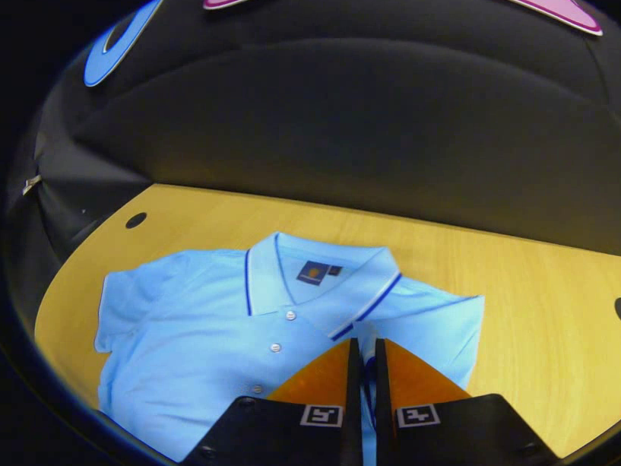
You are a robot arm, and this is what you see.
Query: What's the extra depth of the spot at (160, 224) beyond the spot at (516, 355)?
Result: Around 25.0 centimetres
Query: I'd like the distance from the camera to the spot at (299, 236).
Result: Around 32.0 centimetres
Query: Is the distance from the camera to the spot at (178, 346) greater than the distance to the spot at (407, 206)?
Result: No
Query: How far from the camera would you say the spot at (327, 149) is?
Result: Around 25.6 centimetres
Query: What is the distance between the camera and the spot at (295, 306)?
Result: Around 22.8 centimetres
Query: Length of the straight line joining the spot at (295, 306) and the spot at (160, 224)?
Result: Around 31.9 centimetres
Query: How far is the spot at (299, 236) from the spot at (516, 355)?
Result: Around 29.6 centimetres
